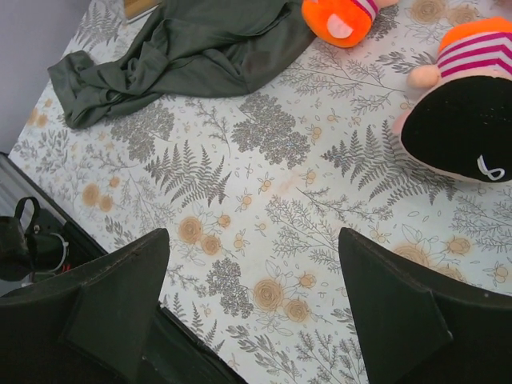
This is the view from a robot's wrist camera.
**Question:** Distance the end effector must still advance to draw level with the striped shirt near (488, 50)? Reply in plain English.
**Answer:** Counting only the direction the gripper points, the striped shirt near (488, 50) is ahead of the jaw tips by 21.0 centimetres.

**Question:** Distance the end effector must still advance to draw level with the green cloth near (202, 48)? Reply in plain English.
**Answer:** Counting only the direction the gripper points, the green cloth near (202, 48) is ahead of the jaw tips by 39.2 centimetres.

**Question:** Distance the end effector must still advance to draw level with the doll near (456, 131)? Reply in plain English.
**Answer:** Counting only the direction the gripper points, the doll near (456, 131) is ahead of the jaw tips by 14.5 centimetres.

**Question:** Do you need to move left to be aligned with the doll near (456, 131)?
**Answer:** no

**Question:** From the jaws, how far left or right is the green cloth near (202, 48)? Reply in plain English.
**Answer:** The arm's lateral step to align the jaws with the green cloth near (202, 48) is 8.2 centimetres to the left.

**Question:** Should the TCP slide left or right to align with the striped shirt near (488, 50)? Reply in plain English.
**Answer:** Relative to my fingers, the striped shirt near (488, 50) is on my right.

